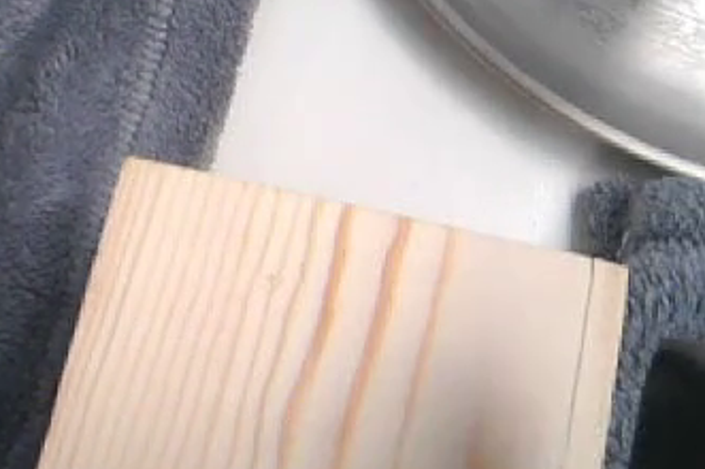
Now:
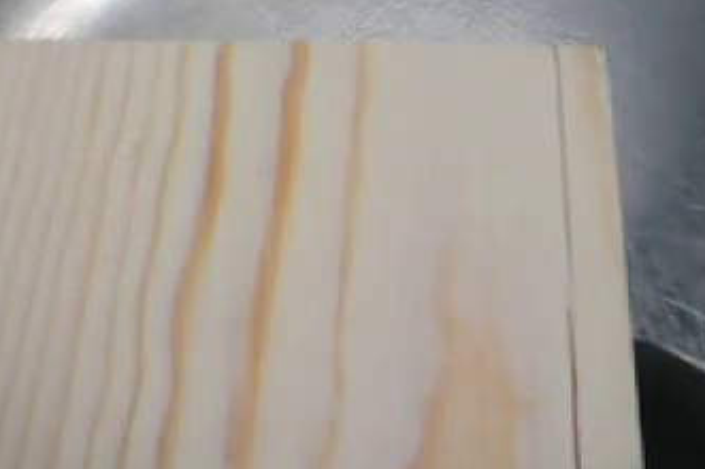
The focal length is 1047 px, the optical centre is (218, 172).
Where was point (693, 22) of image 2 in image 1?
out of view
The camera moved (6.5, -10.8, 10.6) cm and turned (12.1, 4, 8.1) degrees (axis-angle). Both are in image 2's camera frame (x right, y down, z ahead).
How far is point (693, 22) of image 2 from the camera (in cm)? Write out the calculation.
In image 1: out of view, so can't triangulate
Depth by eye ≈ 22.4 cm
